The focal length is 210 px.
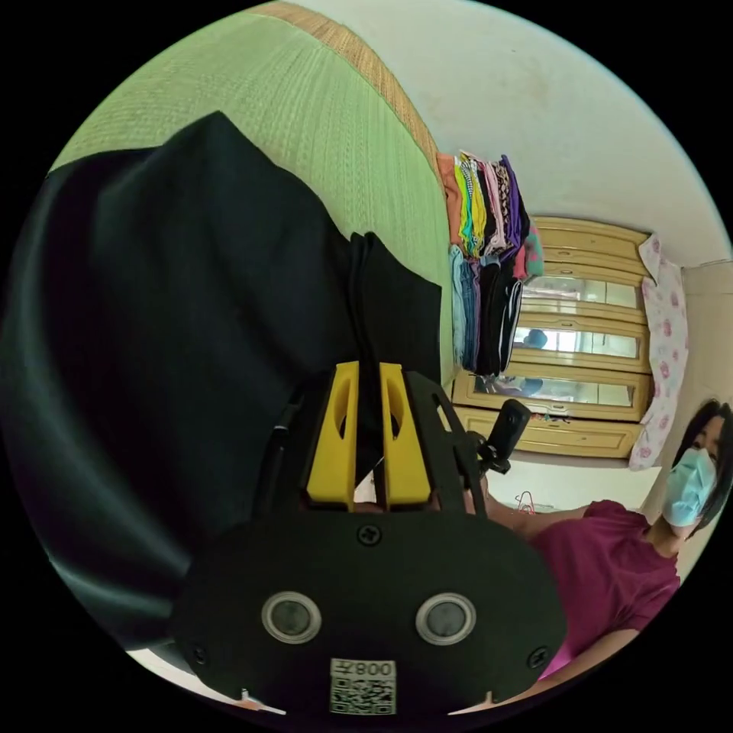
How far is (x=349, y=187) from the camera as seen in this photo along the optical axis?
31.0cm

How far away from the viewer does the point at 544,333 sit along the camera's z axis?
6.561ft

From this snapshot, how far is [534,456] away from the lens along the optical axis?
2.287 meters

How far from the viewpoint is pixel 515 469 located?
2376 mm

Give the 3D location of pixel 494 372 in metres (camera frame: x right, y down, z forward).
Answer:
(0.689, -0.013, 1.073)

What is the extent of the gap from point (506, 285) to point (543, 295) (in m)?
1.616

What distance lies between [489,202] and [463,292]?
58.1cm

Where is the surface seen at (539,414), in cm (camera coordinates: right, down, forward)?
(210.5, 49.2, 214.6)

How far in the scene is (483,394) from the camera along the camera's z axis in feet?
8.430

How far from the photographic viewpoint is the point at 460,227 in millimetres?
985

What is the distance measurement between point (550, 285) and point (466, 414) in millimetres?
1964

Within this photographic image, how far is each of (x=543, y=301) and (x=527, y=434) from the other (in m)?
1.663

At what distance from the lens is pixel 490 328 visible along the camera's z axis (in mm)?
1008

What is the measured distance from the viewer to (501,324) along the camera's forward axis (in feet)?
3.235

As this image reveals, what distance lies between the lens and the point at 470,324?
3.436 ft

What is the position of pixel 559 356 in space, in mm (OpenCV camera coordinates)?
(2260, -217, 1960)

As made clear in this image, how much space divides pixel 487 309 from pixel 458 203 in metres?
0.650

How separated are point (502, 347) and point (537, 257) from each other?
3.379ft
